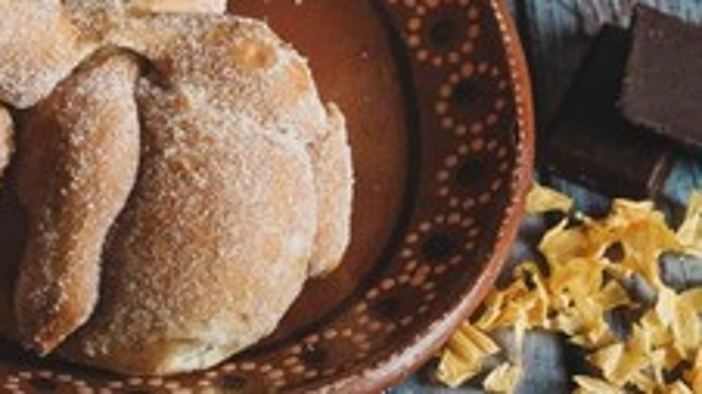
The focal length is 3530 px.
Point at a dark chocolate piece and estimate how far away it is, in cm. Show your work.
Position in the image: (604, 128)
Edge pixels: (588, 48), (619, 193)
Span in the image = √((619 - 588)² + (193 - 48)²) = 148 px
True span ≈ 3.5 cm
Depth = focal length × true span / span in the image = 3530 × 3.5 / 148 = 83.5 cm
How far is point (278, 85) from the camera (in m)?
0.71
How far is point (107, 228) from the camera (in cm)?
69.3
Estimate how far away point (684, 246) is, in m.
0.82
